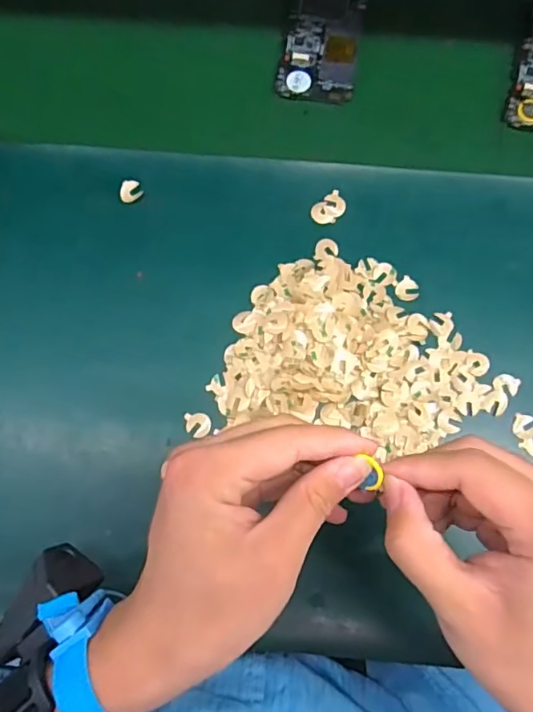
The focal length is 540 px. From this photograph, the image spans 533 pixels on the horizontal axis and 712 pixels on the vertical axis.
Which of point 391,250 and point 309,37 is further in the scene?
point 309,37

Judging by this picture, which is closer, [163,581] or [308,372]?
[163,581]

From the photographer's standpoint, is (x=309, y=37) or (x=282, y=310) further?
(x=309, y=37)

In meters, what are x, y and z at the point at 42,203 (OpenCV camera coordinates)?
(-0.175, -0.119, 0.430)

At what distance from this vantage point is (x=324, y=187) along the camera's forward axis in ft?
1.384

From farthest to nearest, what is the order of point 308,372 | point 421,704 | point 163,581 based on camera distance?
point 421,704 > point 308,372 > point 163,581

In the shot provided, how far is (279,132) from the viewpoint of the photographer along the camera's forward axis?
1.499 ft

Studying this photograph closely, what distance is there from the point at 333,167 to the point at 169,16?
402mm

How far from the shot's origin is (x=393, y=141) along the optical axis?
0.436m

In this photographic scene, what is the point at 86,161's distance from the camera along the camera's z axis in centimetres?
43.3

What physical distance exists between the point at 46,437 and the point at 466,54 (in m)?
0.447

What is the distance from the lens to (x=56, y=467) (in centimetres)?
38.3

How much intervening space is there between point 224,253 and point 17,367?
17.7cm

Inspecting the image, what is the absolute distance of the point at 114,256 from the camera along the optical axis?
16.73 inches

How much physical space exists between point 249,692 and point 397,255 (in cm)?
31.8

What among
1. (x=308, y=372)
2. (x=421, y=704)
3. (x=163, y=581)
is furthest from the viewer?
(x=421, y=704)

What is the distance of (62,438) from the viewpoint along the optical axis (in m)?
0.389

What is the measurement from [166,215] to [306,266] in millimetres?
116

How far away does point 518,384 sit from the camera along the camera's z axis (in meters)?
0.386

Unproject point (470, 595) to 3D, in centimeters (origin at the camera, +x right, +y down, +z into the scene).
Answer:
(8.6, 10.0, 21.9)

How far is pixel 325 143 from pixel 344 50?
8.1 cm

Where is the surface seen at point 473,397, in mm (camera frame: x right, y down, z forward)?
(150, 30, 385)

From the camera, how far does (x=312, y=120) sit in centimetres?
45.7
